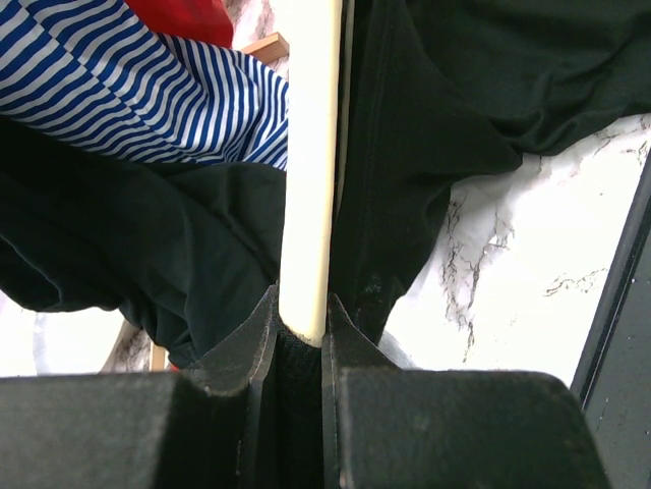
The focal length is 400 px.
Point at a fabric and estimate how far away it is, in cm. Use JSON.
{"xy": [109, 87], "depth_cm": 26.9}
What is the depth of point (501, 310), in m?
0.286
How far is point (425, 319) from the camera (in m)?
0.310
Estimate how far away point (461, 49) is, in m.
0.312
